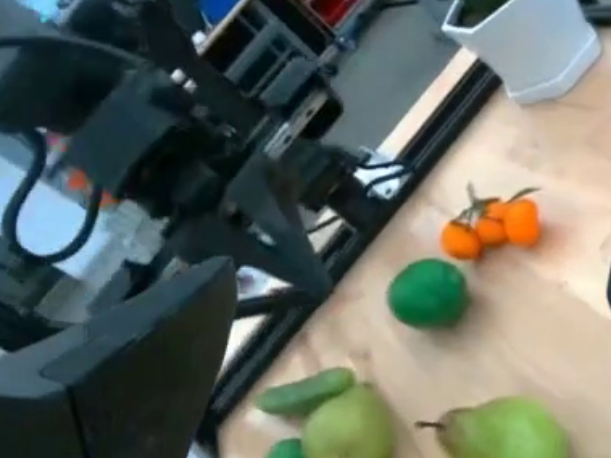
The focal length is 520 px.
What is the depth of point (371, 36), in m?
4.40
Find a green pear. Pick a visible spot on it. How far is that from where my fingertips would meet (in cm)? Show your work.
Where the fingertips would meet: at (421, 276), depth ≈ 10.9 cm
Green pear: at (345, 434), depth ≈ 44.3 cm
Forward = object depth − fingertip depth = 44.3 − 10.9 = 33.4 cm
Right of the fingertips ≈ -3.2 cm
Down from the fingertips ≈ 19.2 cm
Straight-line distance = √(forward² + right² + down²) = √(33.4² + (-3.2)² + 19.2²) = 38.7 cm
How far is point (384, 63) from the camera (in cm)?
373.0
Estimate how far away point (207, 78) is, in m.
0.61
